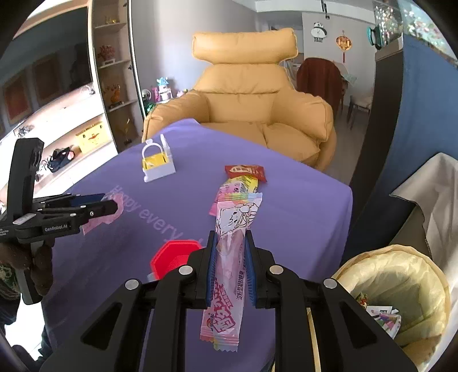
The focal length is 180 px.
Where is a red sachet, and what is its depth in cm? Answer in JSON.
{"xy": [234, 171], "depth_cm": 31.3}
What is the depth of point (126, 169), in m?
0.387
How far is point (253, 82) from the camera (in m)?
0.842
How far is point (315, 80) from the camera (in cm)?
144.0
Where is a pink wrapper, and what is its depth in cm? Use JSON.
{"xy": [221, 320], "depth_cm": 8.5}
